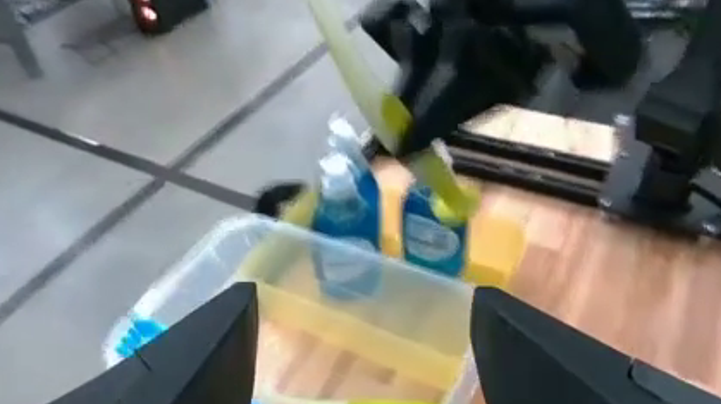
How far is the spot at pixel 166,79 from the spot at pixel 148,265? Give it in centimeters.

143.5 centimeters

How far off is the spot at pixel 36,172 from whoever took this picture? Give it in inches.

93.8 inches

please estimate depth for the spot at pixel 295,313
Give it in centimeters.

56.1 centimeters

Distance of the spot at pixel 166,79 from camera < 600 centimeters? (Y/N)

Y

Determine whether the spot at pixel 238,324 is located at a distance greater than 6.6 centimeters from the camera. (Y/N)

Y

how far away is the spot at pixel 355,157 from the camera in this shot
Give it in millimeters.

579 millimeters

